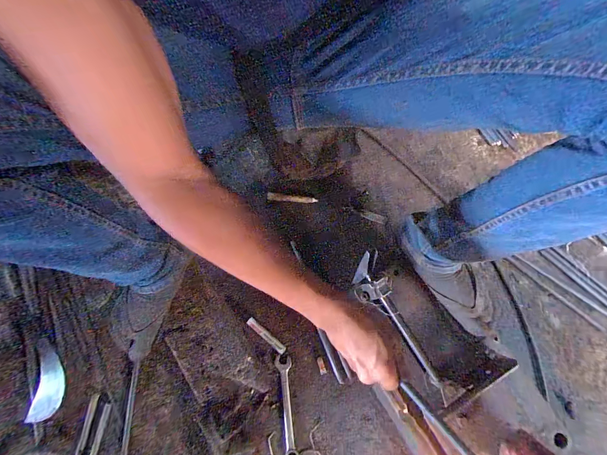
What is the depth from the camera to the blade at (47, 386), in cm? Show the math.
Edges: (46, 339), (31, 424)
True size across the line of sight ≈ 16.8 cm
Apparent size = √((46 - 31)² + (424 - 339)²) = 86 px
Focal length ≈ 290 px
Distance = focal length · true size / apparent size = 290 · 16.8 / 86 = 56.7 cm
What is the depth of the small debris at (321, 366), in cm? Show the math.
Edges: (319, 356), (324, 374)
True size across the line of sight ≈ 4.0 cm
Apparent size = √((324 - 319)² + (374 - 356)²) = 19 px
Distance = focal length · true size / apparent size = 290 · 4.0 / 19 = 61.1 cm
